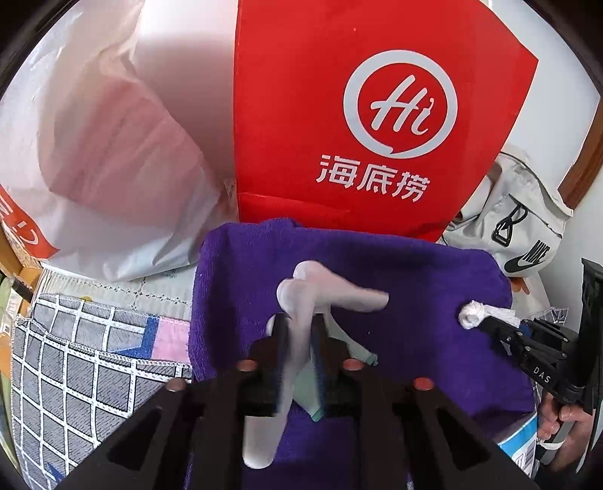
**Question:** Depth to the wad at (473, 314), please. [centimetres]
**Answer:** 18.5 cm.

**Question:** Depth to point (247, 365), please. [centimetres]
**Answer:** 7.6 cm.

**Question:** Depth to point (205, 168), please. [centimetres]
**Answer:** 17.5 cm.

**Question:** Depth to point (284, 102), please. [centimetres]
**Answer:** 12.3 cm.

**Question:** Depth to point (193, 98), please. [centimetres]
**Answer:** 18.8 cm.

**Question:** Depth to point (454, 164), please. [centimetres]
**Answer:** 14.9 cm.

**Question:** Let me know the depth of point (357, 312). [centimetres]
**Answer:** 19.7 cm.

